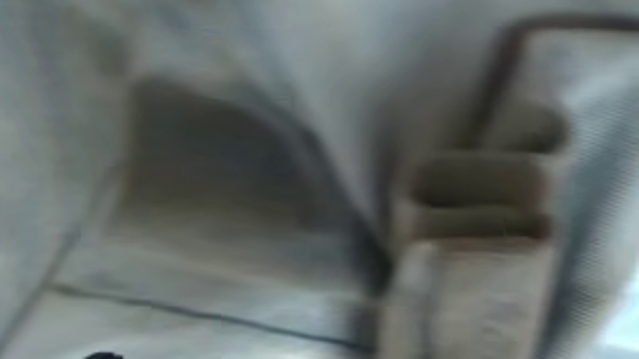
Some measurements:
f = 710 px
The picture puts pixel (171,296) at a depth of 0.180 metres.
Seen from the camera, pixel (526,114) lies at a depth of 0.129 metres.
From where the picture was taken, pixel (97,285) is about 0.181 metres away.
The distance from the camera to pixel (357,158) is 0.142 metres.
